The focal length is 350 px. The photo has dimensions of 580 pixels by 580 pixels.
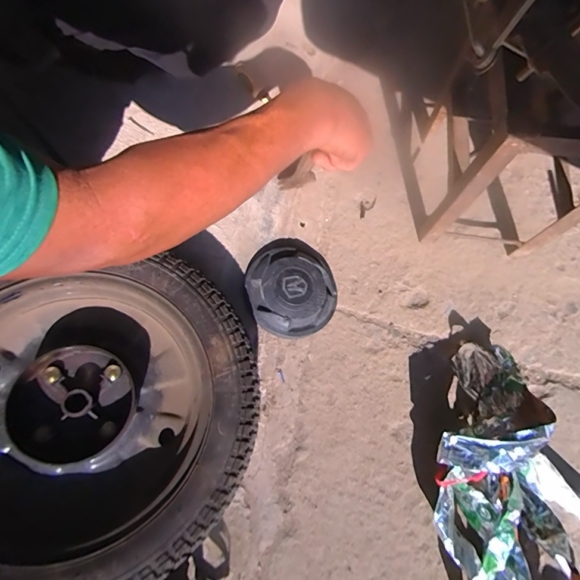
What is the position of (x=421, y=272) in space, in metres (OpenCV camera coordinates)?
(0.254, -0.034, 0.667)

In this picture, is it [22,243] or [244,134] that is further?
[244,134]

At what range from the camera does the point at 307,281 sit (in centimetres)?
59.8

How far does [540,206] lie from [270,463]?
73.5 cm

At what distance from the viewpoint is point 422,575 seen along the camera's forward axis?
0.50 metres

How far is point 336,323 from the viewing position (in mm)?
622

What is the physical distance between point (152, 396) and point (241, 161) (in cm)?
36.1

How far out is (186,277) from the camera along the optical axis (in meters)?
0.49

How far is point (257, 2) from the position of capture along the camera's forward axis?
0.35 metres

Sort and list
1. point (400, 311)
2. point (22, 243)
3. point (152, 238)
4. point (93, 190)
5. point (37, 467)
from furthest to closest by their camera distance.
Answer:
point (400, 311)
point (37, 467)
point (152, 238)
point (93, 190)
point (22, 243)

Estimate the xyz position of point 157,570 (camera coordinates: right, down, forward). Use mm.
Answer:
(-151, 320, 396)

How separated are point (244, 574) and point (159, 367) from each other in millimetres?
320

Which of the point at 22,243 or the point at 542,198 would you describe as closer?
the point at 22,243

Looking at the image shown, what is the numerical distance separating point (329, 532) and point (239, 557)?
0.14 metres

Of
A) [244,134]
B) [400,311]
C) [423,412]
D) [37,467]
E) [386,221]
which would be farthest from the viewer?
[386,221]

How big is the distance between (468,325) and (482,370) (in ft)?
0.33

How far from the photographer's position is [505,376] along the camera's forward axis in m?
0.54

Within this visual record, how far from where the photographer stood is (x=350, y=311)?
2.062 feet

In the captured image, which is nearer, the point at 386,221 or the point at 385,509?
the point at 385,509

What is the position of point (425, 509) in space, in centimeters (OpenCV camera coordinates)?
(20.7, 33.5, 52.9)

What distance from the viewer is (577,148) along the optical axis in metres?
0.43

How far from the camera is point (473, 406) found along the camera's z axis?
22.96 inches

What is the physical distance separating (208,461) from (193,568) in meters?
0.19
